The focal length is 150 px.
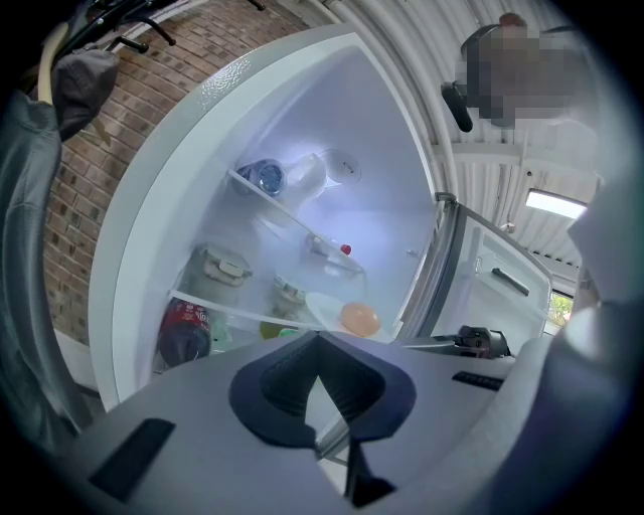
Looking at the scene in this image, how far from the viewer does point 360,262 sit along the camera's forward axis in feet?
1.507

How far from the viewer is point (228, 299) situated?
34.4 cm

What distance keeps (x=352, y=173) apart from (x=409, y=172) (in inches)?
5.62

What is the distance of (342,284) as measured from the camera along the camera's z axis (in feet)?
1.546

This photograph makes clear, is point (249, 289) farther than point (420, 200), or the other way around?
point (249, 289)

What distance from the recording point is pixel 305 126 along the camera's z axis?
0.281 meters

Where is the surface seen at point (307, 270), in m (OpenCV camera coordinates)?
(-0.053, 0.051, 0.603)

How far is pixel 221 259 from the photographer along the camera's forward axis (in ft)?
0.982

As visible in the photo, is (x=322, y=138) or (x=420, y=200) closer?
(x=322, y=138)

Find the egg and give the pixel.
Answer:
[360,320]

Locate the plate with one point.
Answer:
(324, 308)

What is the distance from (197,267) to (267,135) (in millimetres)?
387

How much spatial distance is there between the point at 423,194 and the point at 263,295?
60.5 cm

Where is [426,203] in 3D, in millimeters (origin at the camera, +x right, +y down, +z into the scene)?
(280, -143, 344)

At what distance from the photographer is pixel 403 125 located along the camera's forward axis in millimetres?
196

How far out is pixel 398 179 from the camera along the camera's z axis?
0.320 metres

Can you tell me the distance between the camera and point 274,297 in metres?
0.491

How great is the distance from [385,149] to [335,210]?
0.383 metres

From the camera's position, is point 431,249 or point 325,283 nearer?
point 431,249
